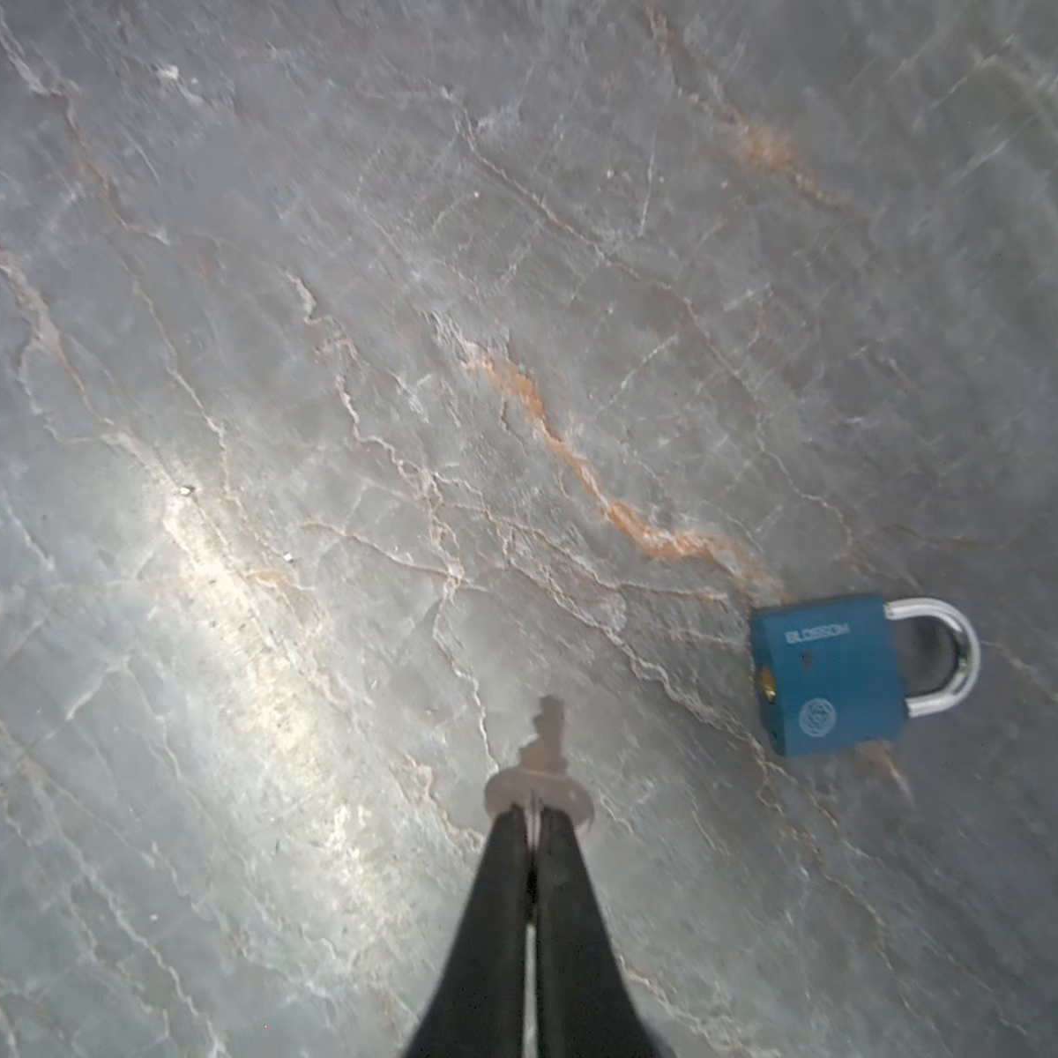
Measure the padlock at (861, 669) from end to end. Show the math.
Real size ≈ 6.6 cm
Edges: (758, 686), (979, 650)
Size in pixels = √((979 − 758)² + (686 − 650)²) = 224 px
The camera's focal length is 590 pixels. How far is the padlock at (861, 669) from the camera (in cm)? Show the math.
Distance from the camera = focal length × real size / size in pixels = 590 × 6.6 / 224 = 17.4 cm
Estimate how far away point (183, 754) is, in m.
0.17
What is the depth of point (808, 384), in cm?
17.8
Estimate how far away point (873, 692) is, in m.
0.16
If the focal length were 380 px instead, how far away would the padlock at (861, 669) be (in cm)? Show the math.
Distance from the camera = focal length × real size / size in pixels = 380 × 6.6 / 224 = 11.2 cm
